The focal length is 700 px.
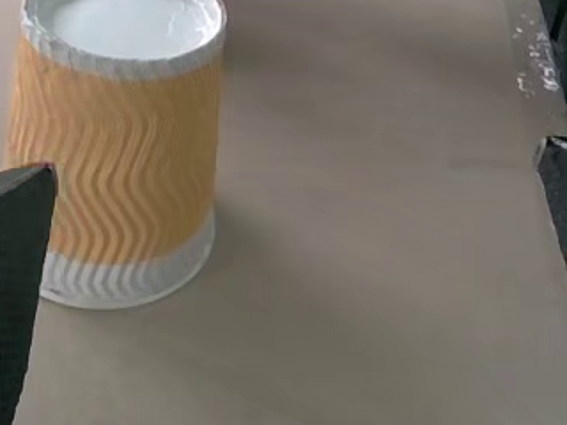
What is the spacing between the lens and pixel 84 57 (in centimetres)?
16.7

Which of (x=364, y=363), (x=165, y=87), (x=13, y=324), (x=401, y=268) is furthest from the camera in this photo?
(x=401, y=268)

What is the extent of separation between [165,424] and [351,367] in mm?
60

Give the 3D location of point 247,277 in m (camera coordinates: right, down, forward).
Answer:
(-0.012, 0.021, 0.231)

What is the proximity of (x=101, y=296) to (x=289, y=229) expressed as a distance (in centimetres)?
7.3

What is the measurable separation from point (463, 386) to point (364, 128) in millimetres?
120

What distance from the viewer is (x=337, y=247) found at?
0.825 feet

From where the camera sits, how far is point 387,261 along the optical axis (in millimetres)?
253

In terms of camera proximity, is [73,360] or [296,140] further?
[296,140]

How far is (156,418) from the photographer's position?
0.626ft

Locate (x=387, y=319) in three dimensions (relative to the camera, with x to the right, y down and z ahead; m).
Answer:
(0.033, 0.034, 0.235)

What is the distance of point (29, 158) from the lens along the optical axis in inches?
7.65

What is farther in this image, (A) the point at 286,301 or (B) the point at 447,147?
(B) the point at 447,147

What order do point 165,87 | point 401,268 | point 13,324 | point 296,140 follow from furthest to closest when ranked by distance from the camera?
point 296,140
point 401,268
point 165,87
point 13,324

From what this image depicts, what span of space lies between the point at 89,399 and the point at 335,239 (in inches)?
4.07

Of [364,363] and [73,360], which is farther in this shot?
[364,363]

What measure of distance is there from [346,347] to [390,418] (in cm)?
2.4

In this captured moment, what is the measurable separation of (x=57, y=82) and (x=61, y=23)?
1.7 cm

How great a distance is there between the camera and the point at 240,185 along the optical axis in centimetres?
26.0

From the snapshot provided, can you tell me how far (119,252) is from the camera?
0.683ft

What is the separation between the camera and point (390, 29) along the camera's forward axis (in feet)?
1.193

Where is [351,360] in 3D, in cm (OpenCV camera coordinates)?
(2.0, 4.5, 22.0)

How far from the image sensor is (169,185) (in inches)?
7.79
